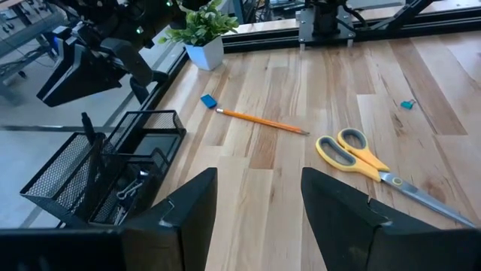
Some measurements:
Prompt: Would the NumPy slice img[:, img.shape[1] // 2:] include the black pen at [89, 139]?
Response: no

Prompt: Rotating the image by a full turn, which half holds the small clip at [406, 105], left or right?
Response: right

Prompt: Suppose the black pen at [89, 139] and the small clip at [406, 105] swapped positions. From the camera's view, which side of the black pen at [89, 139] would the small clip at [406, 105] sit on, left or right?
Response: left

